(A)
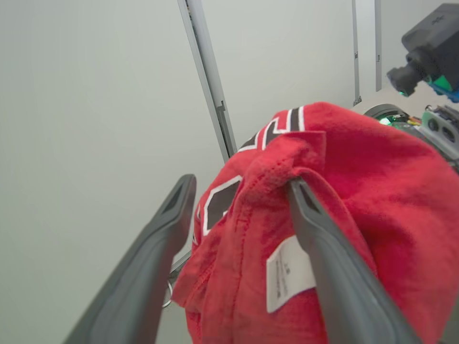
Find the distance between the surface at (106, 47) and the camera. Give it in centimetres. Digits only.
54.9

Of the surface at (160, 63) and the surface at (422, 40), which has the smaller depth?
surface at (422, 40)

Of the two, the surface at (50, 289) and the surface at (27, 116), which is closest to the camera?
surface at (27, 116)

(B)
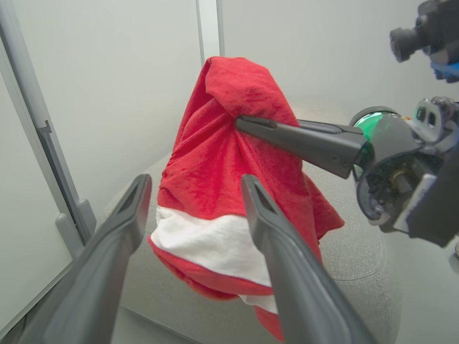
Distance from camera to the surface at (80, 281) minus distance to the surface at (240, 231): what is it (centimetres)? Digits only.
-8.7

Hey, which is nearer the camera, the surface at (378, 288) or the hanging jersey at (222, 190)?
hanging jersey at (222, 190)

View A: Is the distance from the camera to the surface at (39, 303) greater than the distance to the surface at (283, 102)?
no

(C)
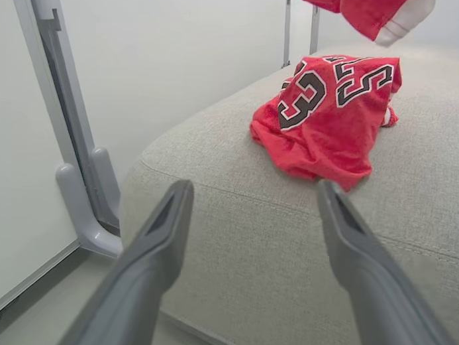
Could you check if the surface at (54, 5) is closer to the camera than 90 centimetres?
yes

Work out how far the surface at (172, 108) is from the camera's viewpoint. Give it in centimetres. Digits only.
86.9

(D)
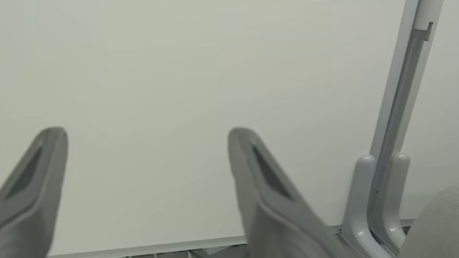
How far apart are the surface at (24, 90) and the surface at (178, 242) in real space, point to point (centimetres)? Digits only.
41.3

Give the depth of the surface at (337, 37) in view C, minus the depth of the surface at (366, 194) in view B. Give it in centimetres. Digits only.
105.7

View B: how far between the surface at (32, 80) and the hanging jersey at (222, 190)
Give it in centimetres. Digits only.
64.3

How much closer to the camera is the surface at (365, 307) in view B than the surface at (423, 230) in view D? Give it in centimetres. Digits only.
34.5

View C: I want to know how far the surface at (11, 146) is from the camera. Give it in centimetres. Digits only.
55.0

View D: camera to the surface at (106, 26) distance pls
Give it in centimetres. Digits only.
61.7

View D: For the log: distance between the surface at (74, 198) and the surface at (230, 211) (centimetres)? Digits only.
29.8

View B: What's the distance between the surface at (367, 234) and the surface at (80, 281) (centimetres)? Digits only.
40.7

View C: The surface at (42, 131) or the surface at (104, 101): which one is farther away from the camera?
surface at (104, 101)

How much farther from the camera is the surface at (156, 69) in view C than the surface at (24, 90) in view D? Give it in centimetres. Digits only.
17.2

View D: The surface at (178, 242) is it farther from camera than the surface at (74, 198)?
yes

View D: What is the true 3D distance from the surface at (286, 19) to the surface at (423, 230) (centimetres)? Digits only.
37.5

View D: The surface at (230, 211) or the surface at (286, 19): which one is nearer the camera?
surface at (286, 19)

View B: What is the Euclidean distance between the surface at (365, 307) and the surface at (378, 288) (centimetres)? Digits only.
3.1

